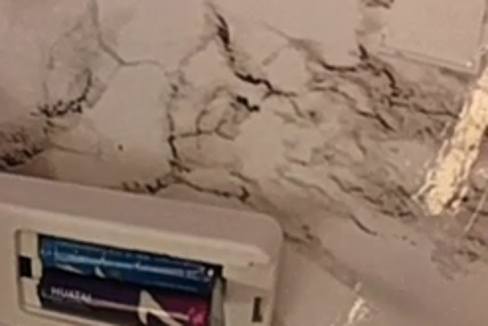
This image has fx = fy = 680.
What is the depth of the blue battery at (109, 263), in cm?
15.8
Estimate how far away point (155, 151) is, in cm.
18.6
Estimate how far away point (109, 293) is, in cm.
15.9
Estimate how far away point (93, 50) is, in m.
0.19
